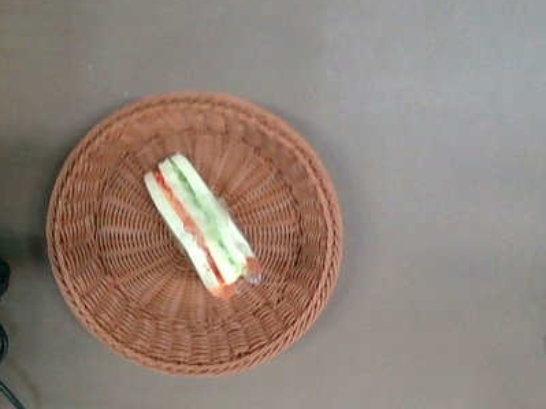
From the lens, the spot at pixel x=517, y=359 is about 63 cm away.
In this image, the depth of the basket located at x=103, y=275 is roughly 56 cm.
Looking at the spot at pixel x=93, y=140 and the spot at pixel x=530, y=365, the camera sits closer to the spot at pixel x=93, y=140.
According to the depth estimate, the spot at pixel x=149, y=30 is 53 cm from the camera.
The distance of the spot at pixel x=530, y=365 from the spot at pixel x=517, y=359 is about 2 cm.
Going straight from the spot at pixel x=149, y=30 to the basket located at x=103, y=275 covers 26 cm.
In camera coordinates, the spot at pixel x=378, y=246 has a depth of 59 cm.
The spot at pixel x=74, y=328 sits 60 cm from the camera.
